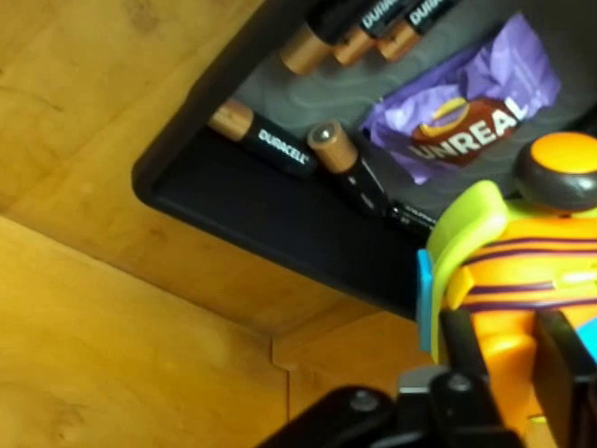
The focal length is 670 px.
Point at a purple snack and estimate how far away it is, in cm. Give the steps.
Pixel: (466, 102)
Edge pixels: (390, 153), (546, 55)
Span in the image = sqrt((546 - 390)^2 + (153 - 55)^2) = 184 px
True span: about 6.5 cm
Distance = focal length * true span / span in the image = 670 * 6.5 / 184 = 23.7 cm
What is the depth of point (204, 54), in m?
0.232
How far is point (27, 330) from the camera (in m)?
0.275
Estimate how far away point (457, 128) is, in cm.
23.3
